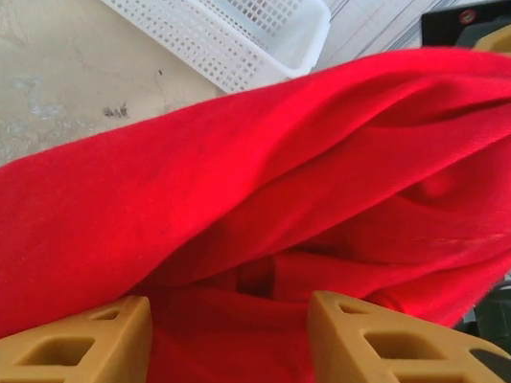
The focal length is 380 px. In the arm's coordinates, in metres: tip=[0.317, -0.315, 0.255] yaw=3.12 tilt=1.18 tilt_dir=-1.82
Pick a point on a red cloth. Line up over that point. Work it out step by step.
Red cloth: at (368, 179)
Spot straight below the gripper: (205, 321)
Gap right in the picture ≈ 0.017 m
Gap up in the picture ≈ 0.021 m
Picture right, in the arm's axes = (cos(yaw), sin(yaw)) = (cos(3.12), sin(3.12)) = (-1.000, 0.022)
Picture up, in the arm's axes = (-sin(yaw), cos(yaw)) = (-0.022, -1.000)
Move = gap right × picture right + gap up × picture up = 0.017 × (-1.000, 0.022) + 0.021 × (-0.022, -1.000) = (-0.017, -0.021) m
New position = tip + move = (0.317, -0.315) + (-0.017, -0.021) = (0.300, -0.336) m
Length of the move = √((-0.017)² + (-0.021)²) = 0.027 m
Lined up to begin with (within 0.02 m)? 0.027 ≥ 0.02, so no
